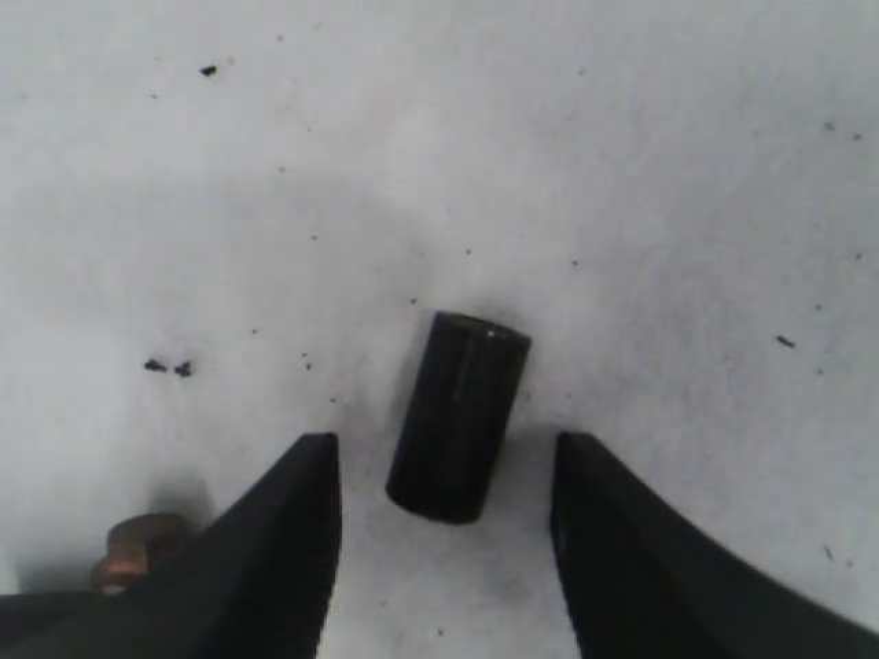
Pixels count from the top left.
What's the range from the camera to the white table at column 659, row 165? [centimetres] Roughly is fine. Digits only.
12
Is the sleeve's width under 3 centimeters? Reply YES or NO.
YES
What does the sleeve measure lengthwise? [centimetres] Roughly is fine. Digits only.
3
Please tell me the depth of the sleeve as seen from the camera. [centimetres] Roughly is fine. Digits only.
11
